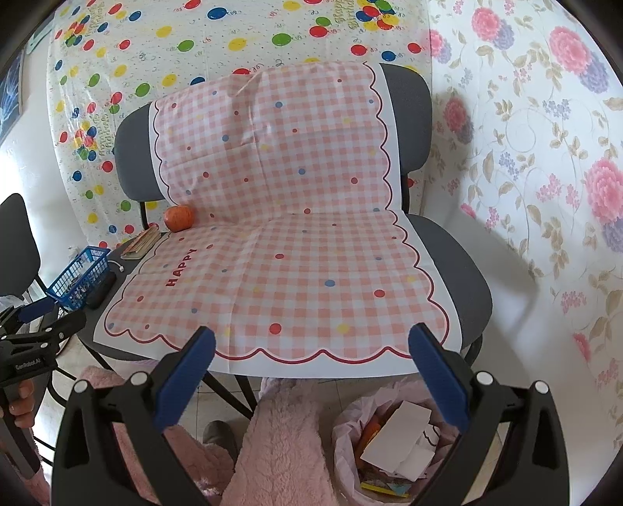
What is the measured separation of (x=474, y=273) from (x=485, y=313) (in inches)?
2.95

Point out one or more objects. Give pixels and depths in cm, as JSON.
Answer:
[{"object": "trash bag", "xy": [347, 424], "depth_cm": 33.7}]

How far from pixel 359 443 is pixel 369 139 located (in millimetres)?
625

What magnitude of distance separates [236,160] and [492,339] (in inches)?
32.29

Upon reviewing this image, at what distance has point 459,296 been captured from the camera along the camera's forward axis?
29.4 centimetres

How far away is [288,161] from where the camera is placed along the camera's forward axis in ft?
1.593

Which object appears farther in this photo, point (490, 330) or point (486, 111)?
point (490, 330)

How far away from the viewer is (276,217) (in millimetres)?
544

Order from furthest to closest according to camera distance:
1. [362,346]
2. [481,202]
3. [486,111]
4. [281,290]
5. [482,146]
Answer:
[481,202] → [482,146] → [486,111] → [281,290] → [362,346]

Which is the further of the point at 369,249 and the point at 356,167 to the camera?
the point at 356,167

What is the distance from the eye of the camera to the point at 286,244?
431 millimetres

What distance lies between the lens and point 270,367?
0.272m

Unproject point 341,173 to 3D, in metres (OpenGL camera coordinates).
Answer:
(0.068, 0.196, -0.501)

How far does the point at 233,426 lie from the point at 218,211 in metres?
0.615

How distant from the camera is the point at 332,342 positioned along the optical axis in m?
0.272

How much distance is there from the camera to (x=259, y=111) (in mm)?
429

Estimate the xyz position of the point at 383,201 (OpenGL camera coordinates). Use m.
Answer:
(0.167, 0.141, -0.519)

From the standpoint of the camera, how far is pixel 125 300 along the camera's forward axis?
344mm
